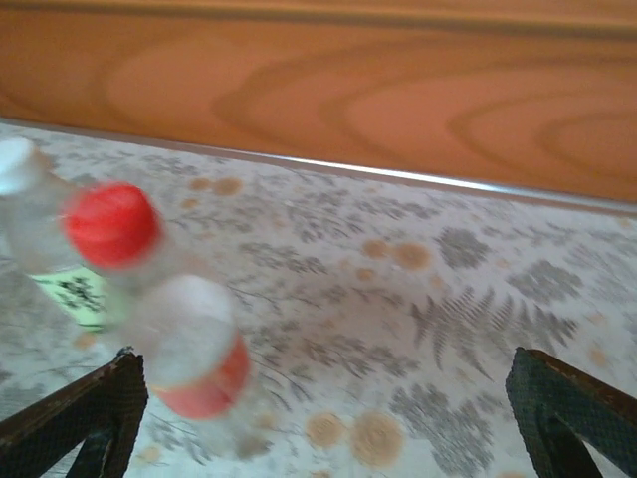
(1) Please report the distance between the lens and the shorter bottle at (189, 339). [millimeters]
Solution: 171 mm
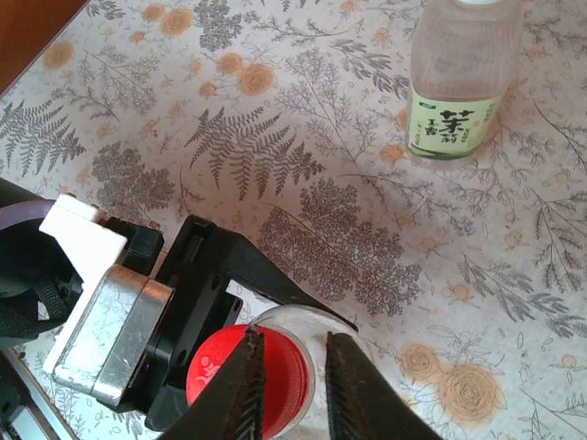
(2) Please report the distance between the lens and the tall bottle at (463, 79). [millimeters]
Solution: 230 mm
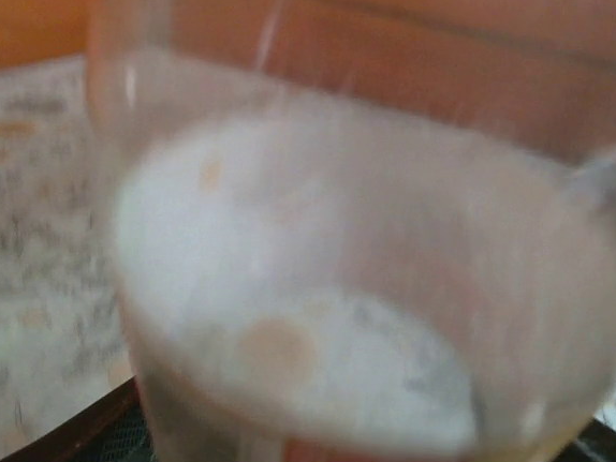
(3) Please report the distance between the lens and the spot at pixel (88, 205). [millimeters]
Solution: 314 mm
